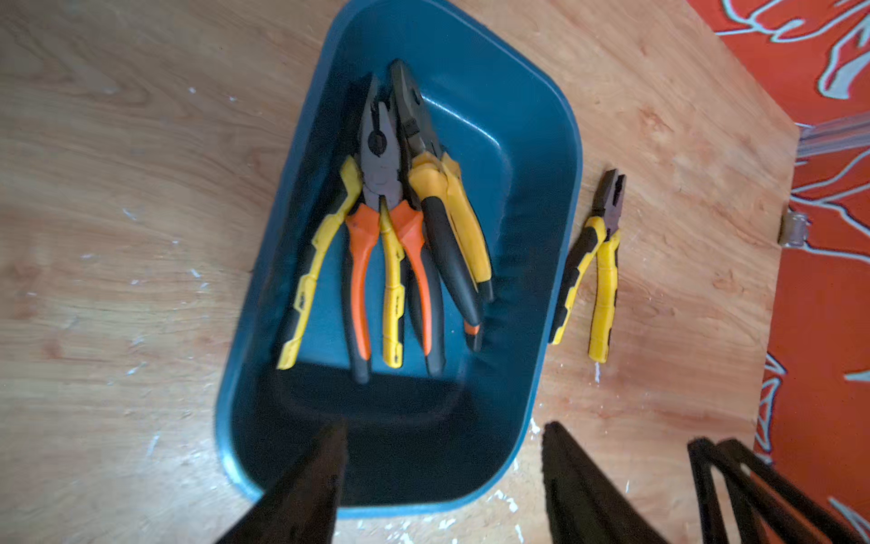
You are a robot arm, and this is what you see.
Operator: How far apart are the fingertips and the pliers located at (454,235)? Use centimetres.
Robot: ~12.3 centimetres.
